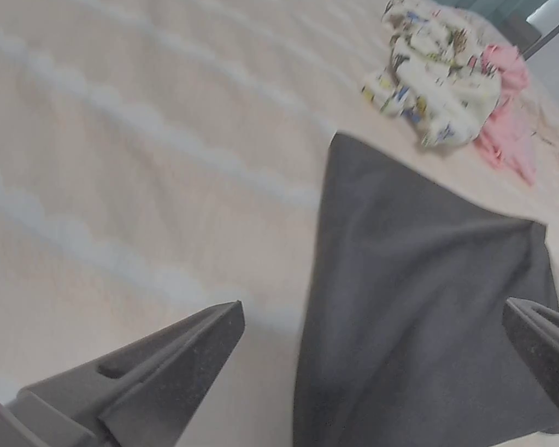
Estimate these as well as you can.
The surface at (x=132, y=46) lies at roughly 17.6 centimetres from the camera.
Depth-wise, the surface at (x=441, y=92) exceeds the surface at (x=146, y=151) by 9.8 centimetres.
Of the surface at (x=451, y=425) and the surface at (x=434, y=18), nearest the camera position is the surface at (x=451, y=425).
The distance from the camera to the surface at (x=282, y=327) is 15.1 centimetres.
